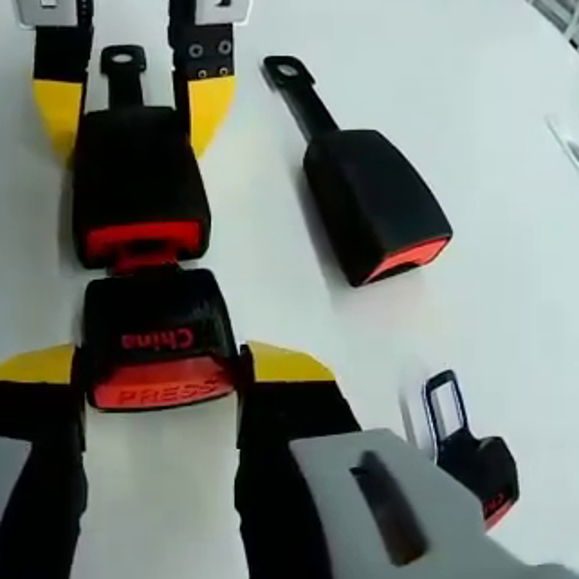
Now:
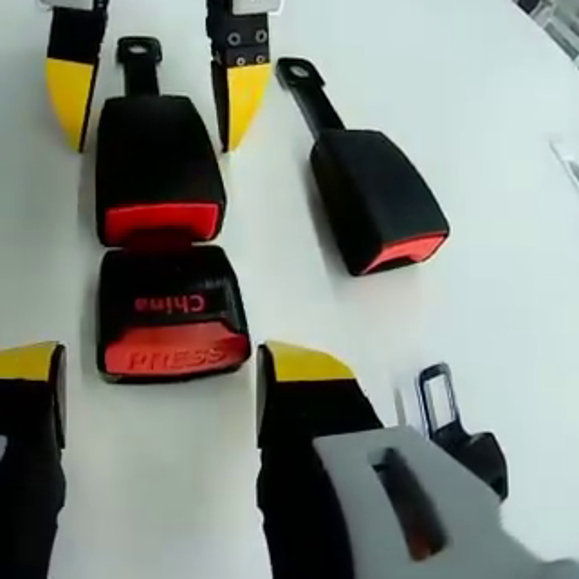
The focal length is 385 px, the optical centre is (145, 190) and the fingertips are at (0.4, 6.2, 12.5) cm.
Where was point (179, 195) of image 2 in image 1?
[161, 214]
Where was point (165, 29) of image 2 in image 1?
[149, 36]
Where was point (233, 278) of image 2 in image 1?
[222, 306]
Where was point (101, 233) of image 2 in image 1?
[82, 256]
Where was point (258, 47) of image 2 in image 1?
[222, 59]
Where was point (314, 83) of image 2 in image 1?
[304, 82]
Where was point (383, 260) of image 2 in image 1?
[384, 268]
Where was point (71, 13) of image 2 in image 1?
[54, 31]
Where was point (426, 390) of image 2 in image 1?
[433, 399]
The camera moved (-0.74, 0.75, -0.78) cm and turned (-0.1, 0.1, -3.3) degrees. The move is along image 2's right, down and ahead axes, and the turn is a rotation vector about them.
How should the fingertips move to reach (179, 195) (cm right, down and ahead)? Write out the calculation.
In image 1: (161, 214)
Lens distortion: small
Without the rotation = (161, 214) rotated by (0.1, -0.1, 3.3) degrees = (159, 214)
Shift in x = 159 - 179 = -20 px
Pixels from centre = 159 - 145 = 14 px
Depth = (focal length * move right - pixels from centre * move ahead) / shift = (385 * (-0.74) - 14 * (-0.78)) / (-20) = (-284.9 - (-10.92)) / (-20) = -273.98 / (-20) = 13.7 cm
Right of the camera = (x - centre x) * depth / focal length = (179 - 145) * 13.7 / 385 = 1.2 cm
Down from the camera = (y - centre y) * depth / focal length = (195 - 190) * 13.7 / 385 = 0.2 cm
From the fingertips = (right, down, depth) - fingertips = (1.2, 0.2, 13.7) - (0.4, 6.2, 12.5) = (0.8, -6.0, 1.2) cm
Between the fingers? no
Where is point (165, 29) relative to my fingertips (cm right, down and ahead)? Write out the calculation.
In image 1: (149, 36)
Lens distortion: small
Without the rotation = (149, 36) rotated by (0.1, -0.1, 3.3) degrees = (157, 36)
Shift in x = 157 - 165 = -8 px, too small to triangulate
Depth by eye ~ 27.1 cm
Right of the camera ~ 1.4 cm
Down from the camera ~ -12.1 cm
From the fingertips = (right, down, depth) - fingertips = (1.4, -12.1, 27.1) - (0.4, 6.2, 12.5) = (1.0, -18.3, 14.6) cm
Between the fingers? no
